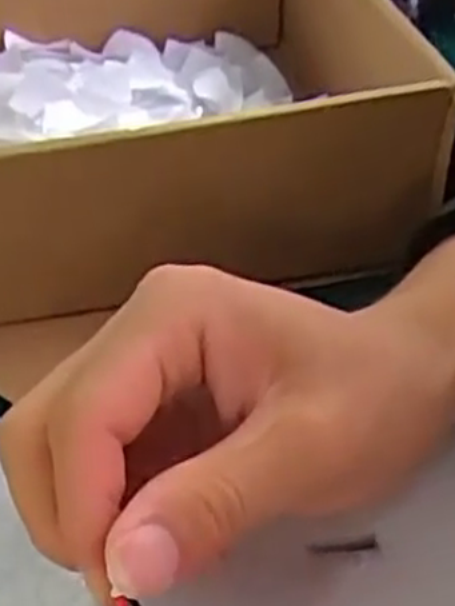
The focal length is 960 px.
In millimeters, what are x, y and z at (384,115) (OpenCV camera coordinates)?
(52, -61, 329)

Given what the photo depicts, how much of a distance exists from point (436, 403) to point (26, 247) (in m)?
0.15

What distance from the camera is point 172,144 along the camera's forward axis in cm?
31.0

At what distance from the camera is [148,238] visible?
0.33 metres

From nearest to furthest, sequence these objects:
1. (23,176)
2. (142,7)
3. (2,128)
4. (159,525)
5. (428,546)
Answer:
1. (159,525)
2. (428,546)
3. (23,176)
4. (2,128)
5. (142,7)

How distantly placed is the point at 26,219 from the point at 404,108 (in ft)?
0.43

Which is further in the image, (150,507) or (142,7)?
(142,7)

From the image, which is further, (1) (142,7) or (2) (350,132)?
(1) (142,7)

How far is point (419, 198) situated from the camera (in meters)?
0.35

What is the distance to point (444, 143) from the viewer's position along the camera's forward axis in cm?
34.0

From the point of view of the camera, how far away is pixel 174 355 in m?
0.21

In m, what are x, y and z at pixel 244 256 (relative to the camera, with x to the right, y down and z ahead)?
(0.006, -0.016, 0.351)

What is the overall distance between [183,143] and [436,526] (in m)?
0.14

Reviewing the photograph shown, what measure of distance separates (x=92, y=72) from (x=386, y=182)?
0.498 feet

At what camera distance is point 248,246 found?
13.69 inches

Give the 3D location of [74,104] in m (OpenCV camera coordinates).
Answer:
(-0.061, -0.078, 0.391)

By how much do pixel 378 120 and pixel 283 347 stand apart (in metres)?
0.14

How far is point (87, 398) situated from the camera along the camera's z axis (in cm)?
20.6

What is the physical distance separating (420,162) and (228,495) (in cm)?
18.3

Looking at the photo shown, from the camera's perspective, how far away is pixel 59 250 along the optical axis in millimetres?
322

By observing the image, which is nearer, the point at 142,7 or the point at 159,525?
the point at 159,525

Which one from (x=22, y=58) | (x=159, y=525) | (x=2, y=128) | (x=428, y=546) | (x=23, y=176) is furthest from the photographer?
(x=22, y=58)

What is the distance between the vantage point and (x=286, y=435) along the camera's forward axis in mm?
207
